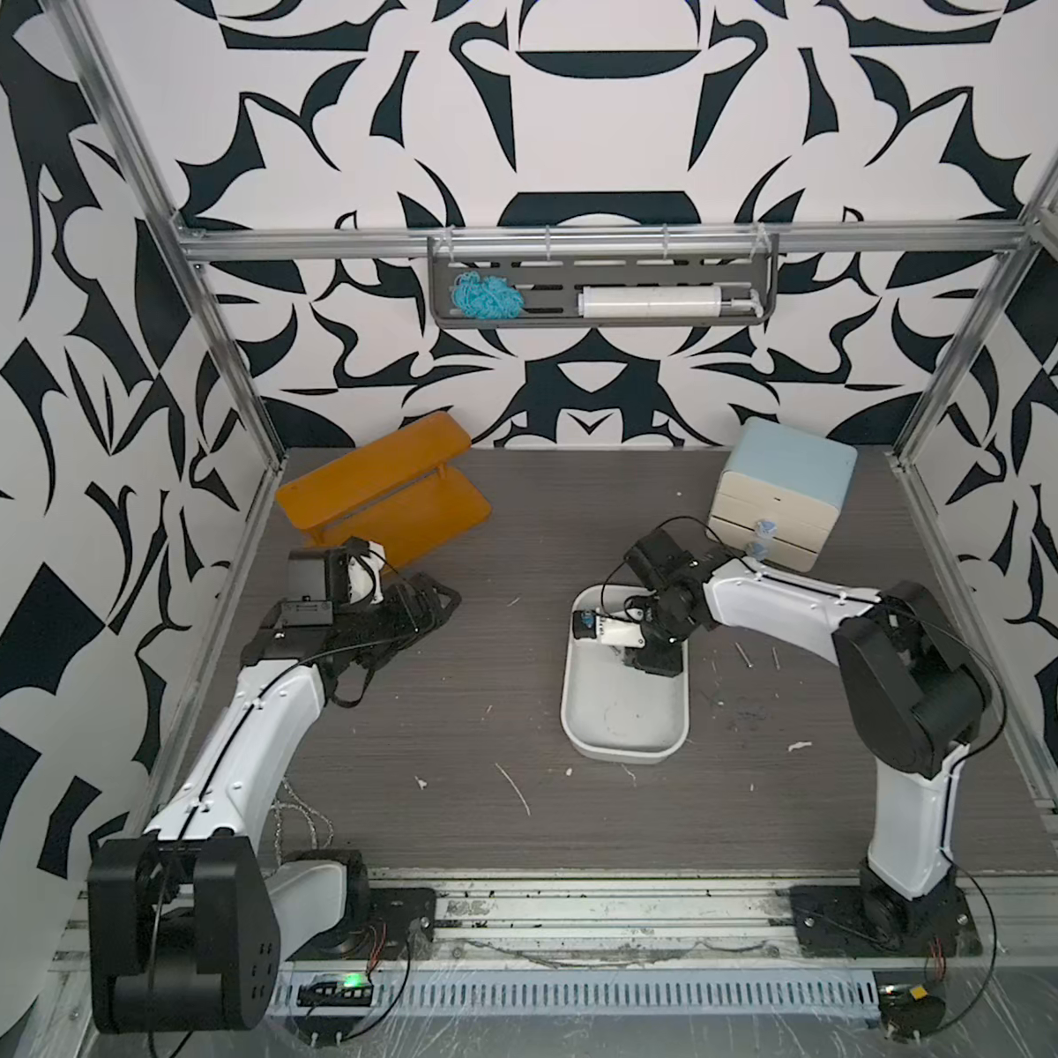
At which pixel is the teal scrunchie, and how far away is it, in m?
(488, 297), 0.919 m
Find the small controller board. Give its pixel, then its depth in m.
(354, 990), 0.733 m
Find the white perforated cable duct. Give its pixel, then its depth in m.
(410, 996), 0.711 m
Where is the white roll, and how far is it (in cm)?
(595, 301), 91.6 cm
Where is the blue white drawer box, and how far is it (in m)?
(779, 495), 0.968 m
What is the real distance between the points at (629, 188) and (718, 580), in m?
0.56
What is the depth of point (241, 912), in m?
0.41
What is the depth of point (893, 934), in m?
0.66
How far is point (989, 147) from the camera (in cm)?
86.9
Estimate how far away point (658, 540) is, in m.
0.80
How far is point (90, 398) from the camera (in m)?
0.79
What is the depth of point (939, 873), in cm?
63.9
